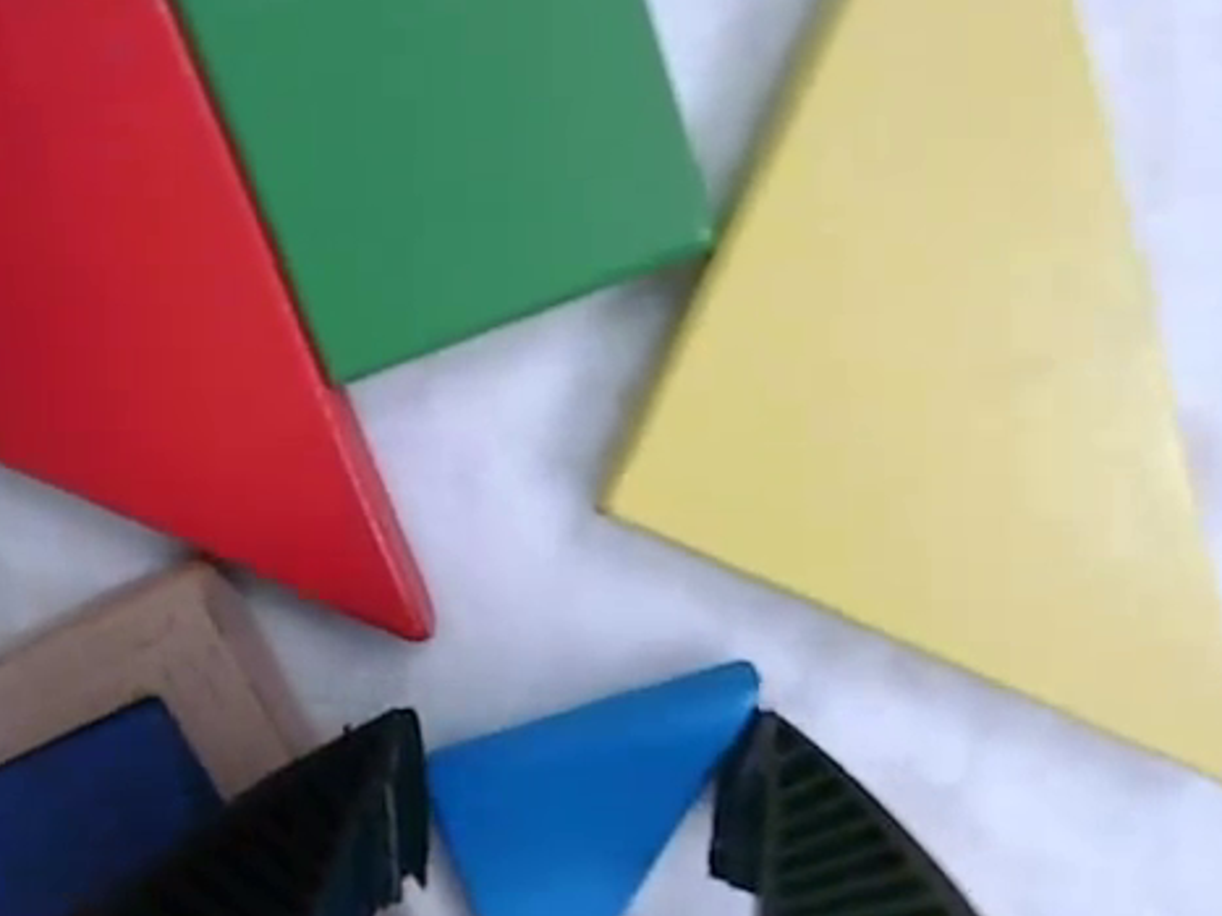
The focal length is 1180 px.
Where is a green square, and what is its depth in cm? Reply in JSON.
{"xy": [427, 142], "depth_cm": 8.8}
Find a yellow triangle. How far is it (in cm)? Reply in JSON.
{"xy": [964, 375], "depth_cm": 9.2}
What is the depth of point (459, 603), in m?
0.109
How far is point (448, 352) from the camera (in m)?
0.101
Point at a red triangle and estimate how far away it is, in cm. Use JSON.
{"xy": [24, 273], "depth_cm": 9.1}
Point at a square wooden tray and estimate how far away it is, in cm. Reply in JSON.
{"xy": [166, 621], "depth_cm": 10.3}
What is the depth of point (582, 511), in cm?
10.5
